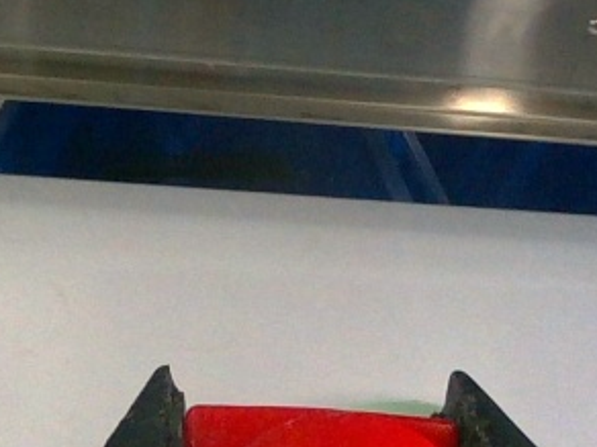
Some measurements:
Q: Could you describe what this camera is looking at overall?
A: The view shows a plain white surface, with a dark blue area beyond its far edge and a shiny metal bar or panel across the top. At the bottom, a bright red object sits between two black gripper fingertips, and a faint green patch shows on the white surface just behind it.
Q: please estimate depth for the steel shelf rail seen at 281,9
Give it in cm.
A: 40.6
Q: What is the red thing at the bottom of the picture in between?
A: Two black gripper fingertips
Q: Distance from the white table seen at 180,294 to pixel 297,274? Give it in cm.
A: 7.2
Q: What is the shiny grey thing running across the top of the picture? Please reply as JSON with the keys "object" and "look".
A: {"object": "metal bar or panel edge", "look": "shiny grey with a bright reflection towards the right"}
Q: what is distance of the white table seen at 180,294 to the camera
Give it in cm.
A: 45.7
